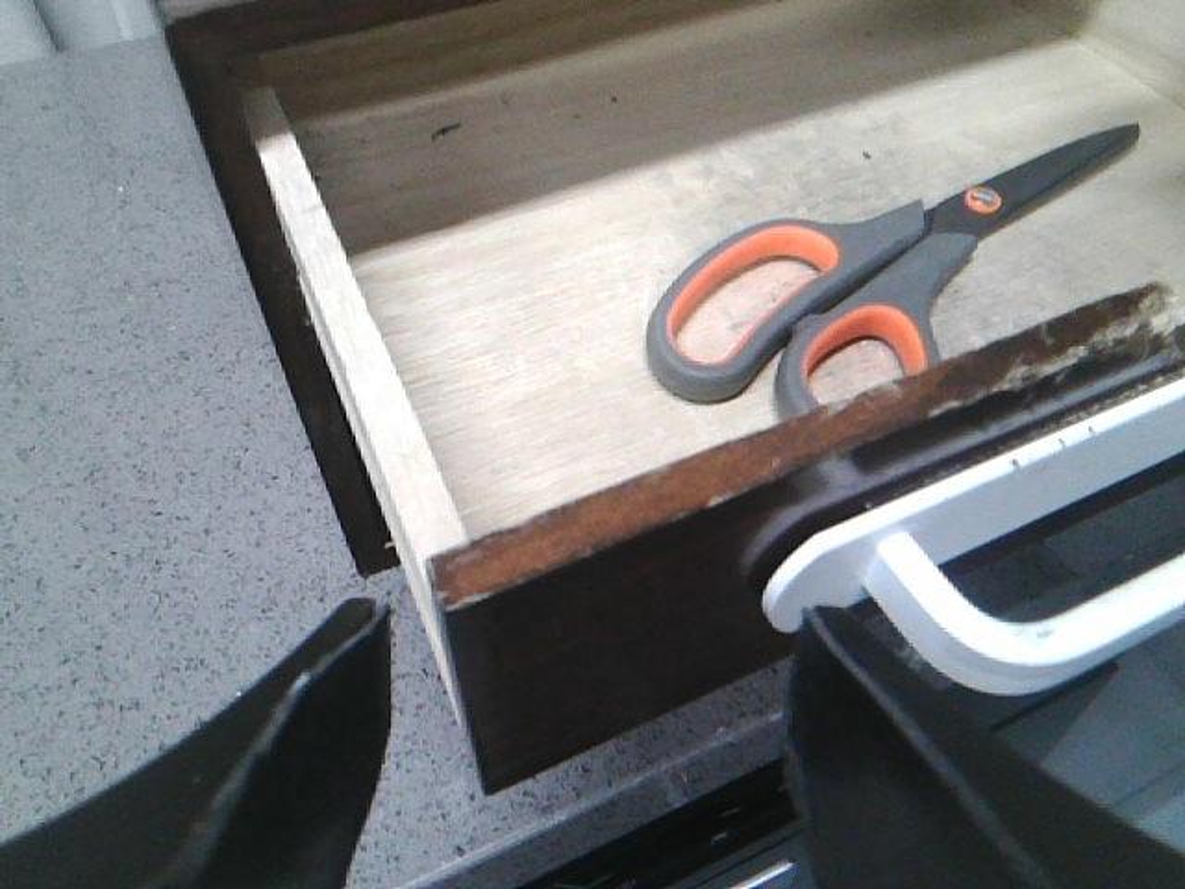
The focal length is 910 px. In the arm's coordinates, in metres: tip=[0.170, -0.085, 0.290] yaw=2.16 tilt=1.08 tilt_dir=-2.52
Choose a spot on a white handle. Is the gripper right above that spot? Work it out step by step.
White handle: pixel (882, 550)
Spot straight below the gripper: (602, 862)
Offset right in the picture ≈ 0.050 m
Offset up in the picture ≈ 0.035 m
Picture right, in the arm's axes = (cos(yaw), sin(yaw)) = (cos(2.16), sin(2.16)) = (-0.556, 0.831)
Picture up, in the arm's axes = (-sin(yaw), cos(yaw)) = (-0.831, -0.556)
Move = offset right · picture right + offset up · picture up = 0.050 · (-0.556, 0.831) + 0.035 · (-0.831, -0.556) = (-0.057, 0.022) m
Target = tip + move = (0.170, -0.085) + (-0.057, 0.022) = (0.113, -0.063) m
Distance to move = √((-0.057)² + 0.022²) = 0.061 m
Lined up (within 0.02 m)? 0.061 ≥ 0.02, so no
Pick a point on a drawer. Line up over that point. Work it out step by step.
Drawer: pixel (471, 189)
Spot straight below the gripper: (602, 862)
Offset right in the picture ≈ -0.044 m
Offset up in the picture ≈ 0.206 m
Picture right, in the arm's axes = (cos(yaw), sin(yaw)) = (cos(2.16), sin(2.16)) = (-0.556, 0.831)
Picture up, in the arm's axes = (-sin(yaw), cos(yaw)) = (-0.831, -0.556)
Move = offset right · picture right + offset up · picture up = -0.044 · (-0.556, 0.831) + 0.206 · (-0.831, -0.556) = (-0.147, -0.151) m
Target = tip + move = (0.170, -0.085) + (-0.147, -0.151) = (0.023, -0.236) m
Distance to move = √((-0.147)² + (-0.151)²) = 0.211 m
Lined up to begin with (within 0.02 m)? 0.211 ≥ 0.02, so no
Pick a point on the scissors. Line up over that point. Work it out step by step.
Scissors: pixel (878, 269)
Spot straight below the gripper: (602, 862)
Offset right in the picture ≈ 0.083 m
Offset up in the picture ≈ 0.160 m
Picture right, in the arm's axes = (cos(yaw), sin(yaw)) = (cos(2.16), sin(2.16)) = (-0.556, 0.831)
Picture up, in the arm's axes = (-sin(yaw), cos(yaw)) = (-0.831, -0.556)
Move = offset right · picture right + offset up · picture up = 0.083 · (-0.556, 0.831) + 0.160 · (-0.831, -0.556) = (-0.179, -0.020) m
Target = tip + move = (0.170, -0.085) + (-0.179, -0.020) = (-0.009, -0.105) m
Distance to move = √((-0.179)² + (-0.020)²) = 0.180 m
Lined up to begin with (within 0.02 m)? 0.180 ≥ 0.02, so no
